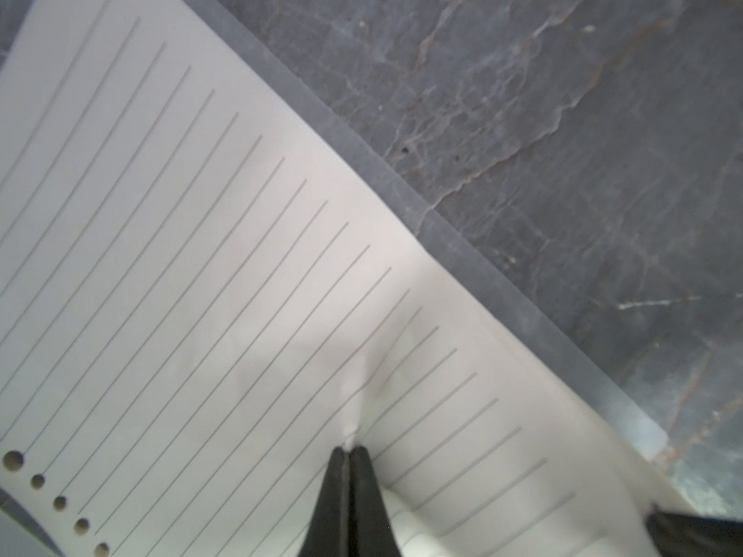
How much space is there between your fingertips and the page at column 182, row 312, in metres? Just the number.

0.067

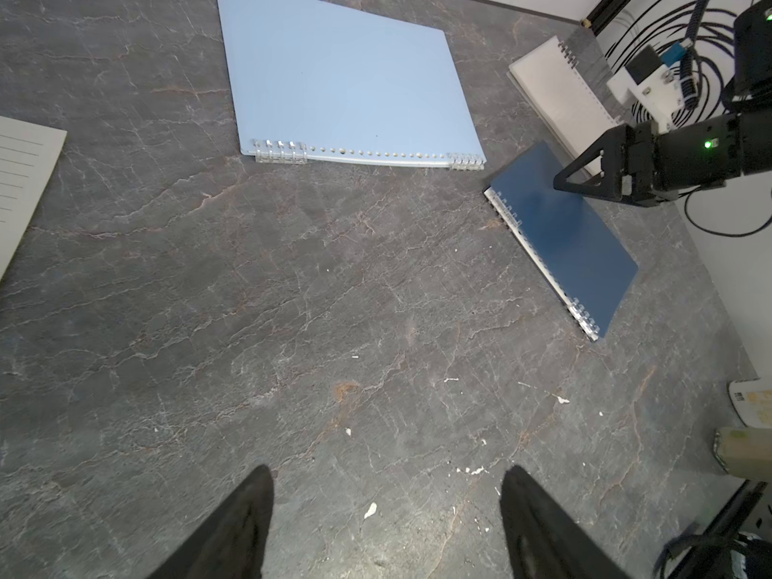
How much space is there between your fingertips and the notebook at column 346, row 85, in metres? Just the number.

0.347

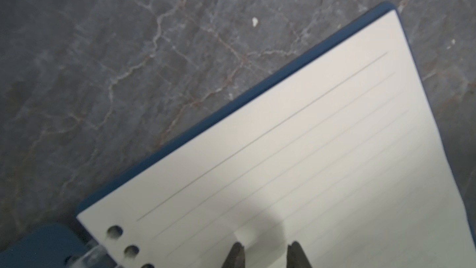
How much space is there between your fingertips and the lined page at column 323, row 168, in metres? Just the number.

0.041

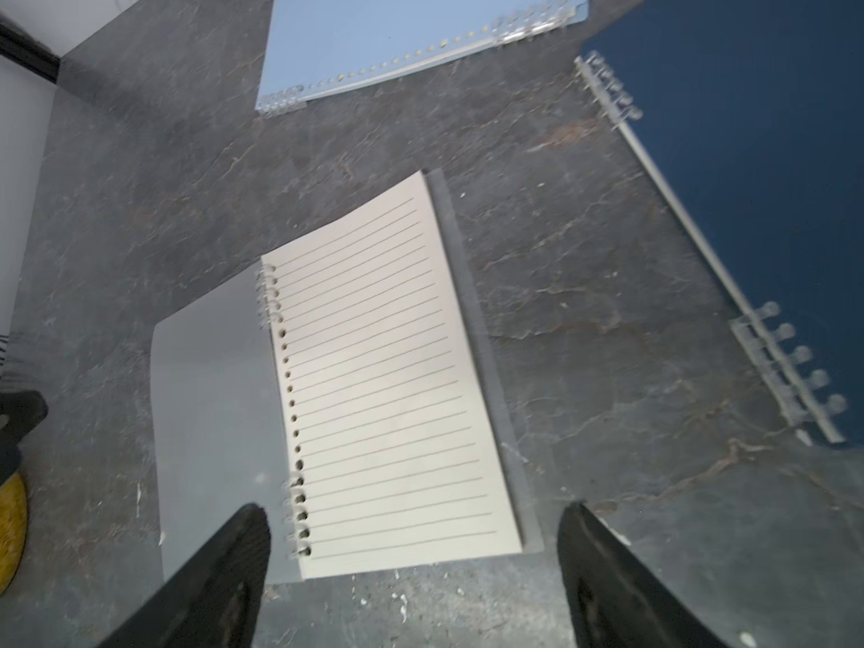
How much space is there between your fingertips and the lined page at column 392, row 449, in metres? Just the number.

0.140

